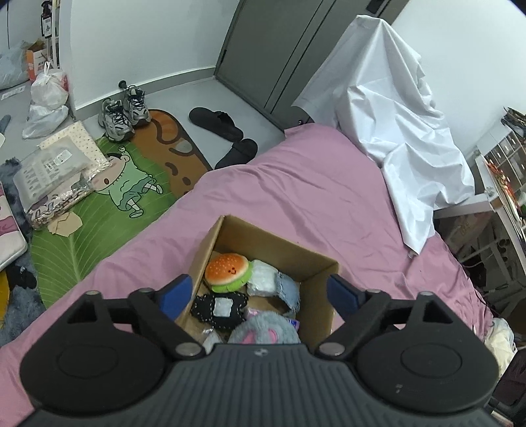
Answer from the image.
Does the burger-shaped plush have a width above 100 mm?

No

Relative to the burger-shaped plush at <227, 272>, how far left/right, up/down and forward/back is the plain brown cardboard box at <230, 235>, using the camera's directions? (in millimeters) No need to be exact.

4 mm to the right, 42 mm up, 10 mm forward

